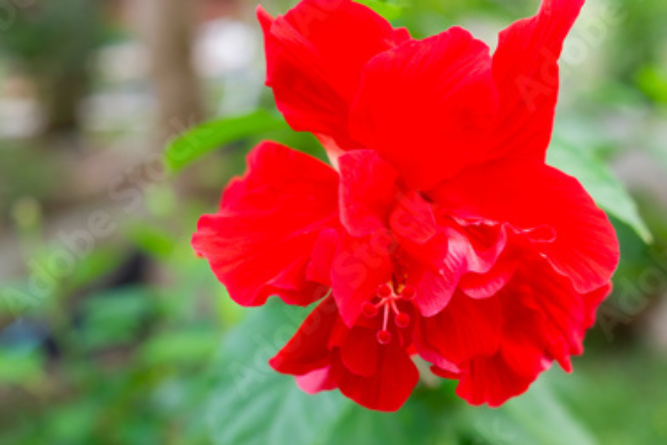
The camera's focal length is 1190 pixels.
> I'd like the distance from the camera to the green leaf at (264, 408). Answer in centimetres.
~35.8 cm.
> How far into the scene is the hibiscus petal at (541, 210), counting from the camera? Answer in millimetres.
~293 mm.
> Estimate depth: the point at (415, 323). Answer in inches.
~11.6 in.
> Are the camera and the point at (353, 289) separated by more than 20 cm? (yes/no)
Yes.
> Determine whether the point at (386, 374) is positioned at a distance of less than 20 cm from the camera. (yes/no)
No.
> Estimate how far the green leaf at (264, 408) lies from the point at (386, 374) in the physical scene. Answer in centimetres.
~7.1 cm.
